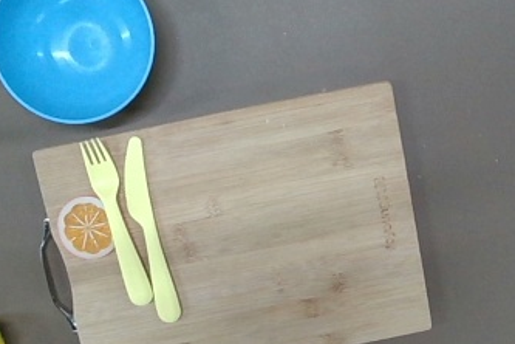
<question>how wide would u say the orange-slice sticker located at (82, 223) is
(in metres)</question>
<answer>approx. 0.046 m</answer>
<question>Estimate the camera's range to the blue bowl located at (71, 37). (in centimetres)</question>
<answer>approx. 52.6 cm</answer>
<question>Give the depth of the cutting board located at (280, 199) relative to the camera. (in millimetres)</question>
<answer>approx. 549 mm</answer>
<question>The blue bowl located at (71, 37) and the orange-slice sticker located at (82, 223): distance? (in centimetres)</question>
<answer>approx. 16.6 cm</answer>
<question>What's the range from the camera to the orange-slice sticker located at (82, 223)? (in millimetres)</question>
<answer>approx. 544 mm</answer>
